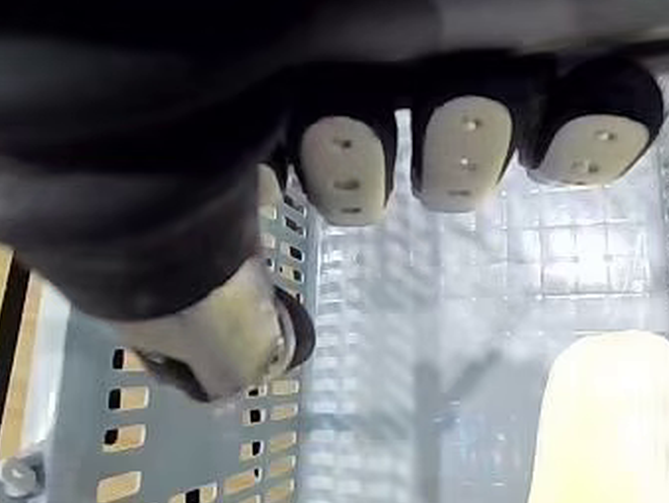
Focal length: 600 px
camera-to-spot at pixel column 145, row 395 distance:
222 millimetres.
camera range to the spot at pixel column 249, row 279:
83 millimetres.
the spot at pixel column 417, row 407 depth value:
336 millimetres.
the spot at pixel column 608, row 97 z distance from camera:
76 millimetres.
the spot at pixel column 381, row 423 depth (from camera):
340 millimetres.
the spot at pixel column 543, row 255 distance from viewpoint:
331 millimetres.
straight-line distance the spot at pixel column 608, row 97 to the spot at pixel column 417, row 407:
281 millimetres.
